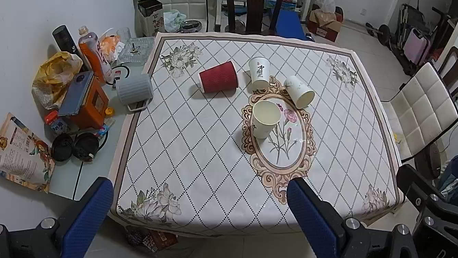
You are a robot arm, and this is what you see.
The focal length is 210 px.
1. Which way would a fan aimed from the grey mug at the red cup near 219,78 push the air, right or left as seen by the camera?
right
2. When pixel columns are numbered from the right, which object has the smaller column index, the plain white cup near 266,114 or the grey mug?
the plain white cup
